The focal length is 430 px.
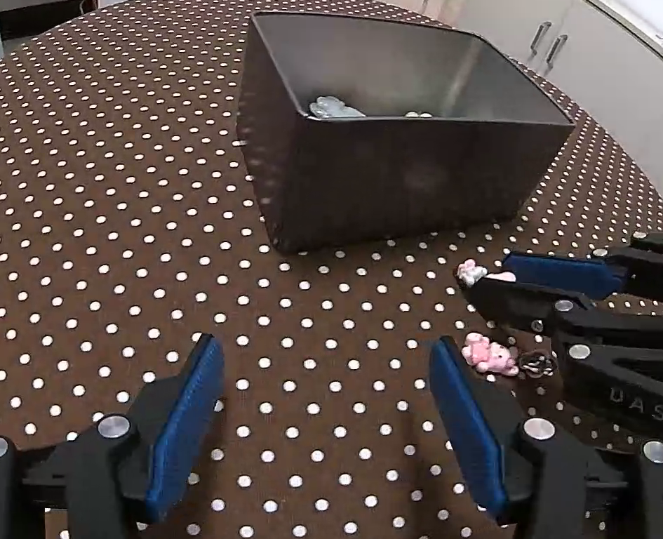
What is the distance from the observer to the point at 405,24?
0.665 feet

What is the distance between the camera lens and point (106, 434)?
7.0cm

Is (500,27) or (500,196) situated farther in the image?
(500,27)

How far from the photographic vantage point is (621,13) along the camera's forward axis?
712 millimetres

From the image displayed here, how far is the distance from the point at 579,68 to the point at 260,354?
107.9 centimetres

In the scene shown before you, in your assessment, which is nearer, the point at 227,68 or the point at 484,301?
the point at 484,301

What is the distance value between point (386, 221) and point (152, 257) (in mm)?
100

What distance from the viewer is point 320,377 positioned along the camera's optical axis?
15.1 centimetres

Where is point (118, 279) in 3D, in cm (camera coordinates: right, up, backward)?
(-8.3, -0.5, -15.3)

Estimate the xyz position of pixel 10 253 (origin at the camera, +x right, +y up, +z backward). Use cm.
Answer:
(-13.5, 0.4, -14.5)

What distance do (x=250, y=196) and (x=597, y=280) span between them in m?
0.159

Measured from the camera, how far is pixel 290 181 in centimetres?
14.9

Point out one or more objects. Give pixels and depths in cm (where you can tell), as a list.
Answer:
- pink charm (487, 355): 16.4 cm
- small dark ring (537, 363)

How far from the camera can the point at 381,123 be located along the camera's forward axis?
5.37 inches

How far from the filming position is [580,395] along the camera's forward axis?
0.110m

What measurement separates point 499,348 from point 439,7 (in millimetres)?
2491

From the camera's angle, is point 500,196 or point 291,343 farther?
point 500,196

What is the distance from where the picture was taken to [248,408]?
138 millimetres
